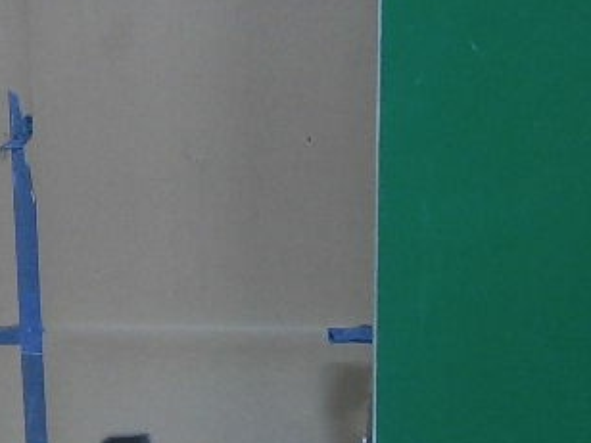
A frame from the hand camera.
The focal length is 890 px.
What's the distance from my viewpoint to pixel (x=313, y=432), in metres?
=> I'd say 0.428 meters.
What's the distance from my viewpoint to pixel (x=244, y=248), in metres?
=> I'd say 0.410 meters.
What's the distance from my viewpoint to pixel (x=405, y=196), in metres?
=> I'd say 0.323 meters.
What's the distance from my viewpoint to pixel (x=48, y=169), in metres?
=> I'd say 0.410 meters.
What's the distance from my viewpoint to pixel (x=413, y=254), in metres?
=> I'd say 0.327 meters.
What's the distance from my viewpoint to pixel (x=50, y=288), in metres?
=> I'd say 0.423 meters.
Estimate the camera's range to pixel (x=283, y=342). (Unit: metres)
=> About 0.419 meters from the camera.
